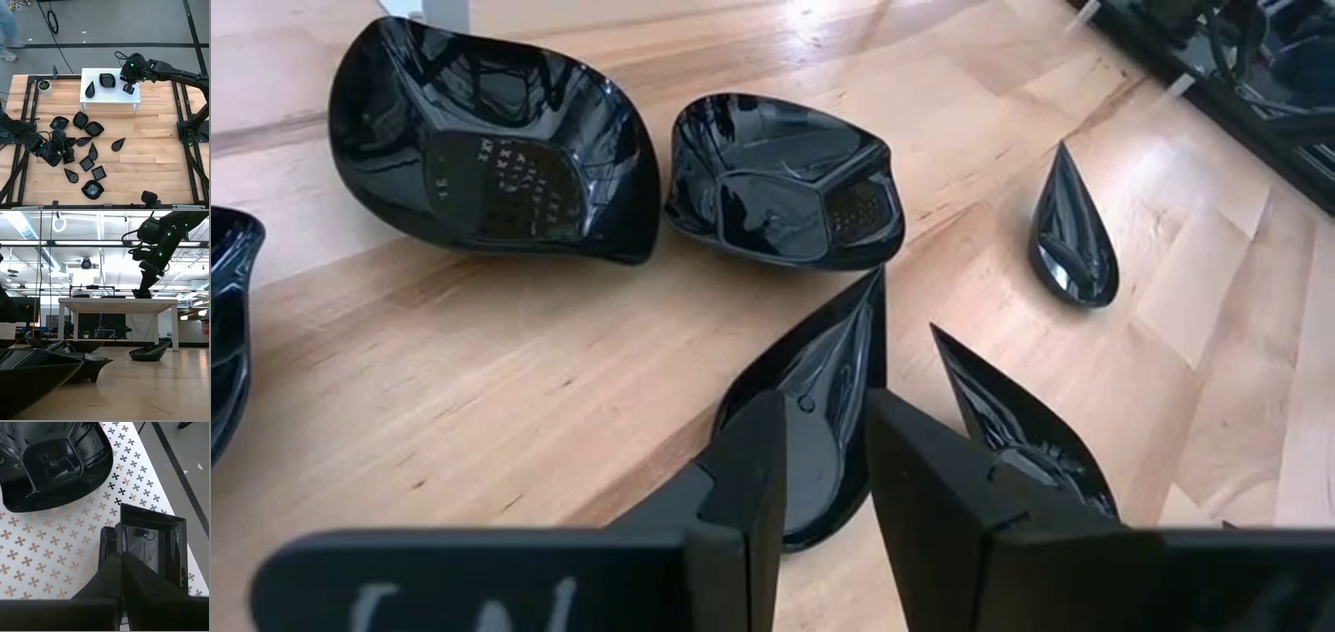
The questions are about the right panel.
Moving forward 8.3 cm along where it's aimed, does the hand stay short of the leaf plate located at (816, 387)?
No
